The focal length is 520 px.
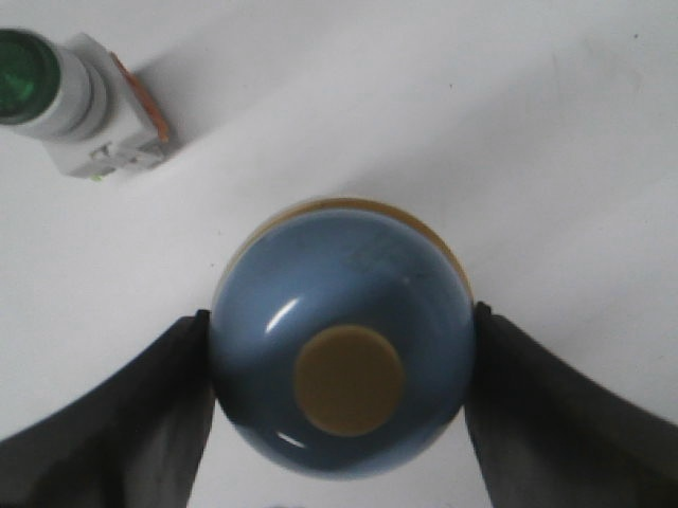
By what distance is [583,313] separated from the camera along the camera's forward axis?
0.687ft

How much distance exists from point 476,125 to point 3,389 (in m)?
0.215

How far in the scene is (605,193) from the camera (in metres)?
0.211

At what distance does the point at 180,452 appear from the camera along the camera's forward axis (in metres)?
0.095

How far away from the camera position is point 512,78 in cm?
21.2

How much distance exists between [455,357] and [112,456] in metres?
0.059

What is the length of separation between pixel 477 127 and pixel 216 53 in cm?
11.0

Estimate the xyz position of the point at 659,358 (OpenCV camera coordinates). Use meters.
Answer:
(0.128, 0.051, 0.209)

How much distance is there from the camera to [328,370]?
8.9 centimetres

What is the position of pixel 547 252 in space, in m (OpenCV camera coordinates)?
(0.083, 0.009, 0.210)

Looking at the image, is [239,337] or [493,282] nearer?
[239,337]

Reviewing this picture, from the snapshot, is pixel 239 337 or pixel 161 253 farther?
pixel 161 253

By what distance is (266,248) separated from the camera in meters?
0.098

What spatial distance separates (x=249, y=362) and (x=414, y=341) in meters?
0.030

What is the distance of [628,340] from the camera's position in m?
0.209

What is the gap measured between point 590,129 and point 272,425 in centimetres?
18.0

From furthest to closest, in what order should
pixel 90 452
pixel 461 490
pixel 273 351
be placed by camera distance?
1. pixel 461 490
2. pixel 273 351
3. pixel 90 452

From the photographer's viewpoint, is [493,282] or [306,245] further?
[493,282]

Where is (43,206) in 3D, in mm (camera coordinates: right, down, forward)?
(-118, -9, 209)

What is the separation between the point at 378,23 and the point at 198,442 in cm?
17.2

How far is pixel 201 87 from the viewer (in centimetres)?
21.2

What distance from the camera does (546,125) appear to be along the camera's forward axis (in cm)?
21.2

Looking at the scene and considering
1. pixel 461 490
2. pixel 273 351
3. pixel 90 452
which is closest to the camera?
pixel 90 452
